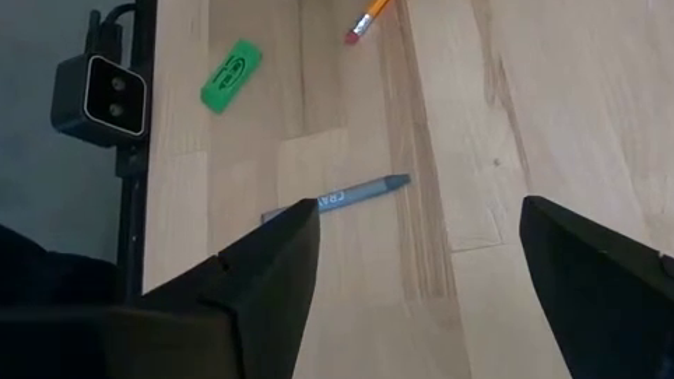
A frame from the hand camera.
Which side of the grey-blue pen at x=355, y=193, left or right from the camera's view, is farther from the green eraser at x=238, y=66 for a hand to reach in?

Right.

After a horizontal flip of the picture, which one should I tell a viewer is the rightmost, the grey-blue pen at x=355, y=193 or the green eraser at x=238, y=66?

The green eraser.

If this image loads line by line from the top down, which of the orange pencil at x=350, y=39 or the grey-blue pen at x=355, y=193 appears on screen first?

The orange pencil.

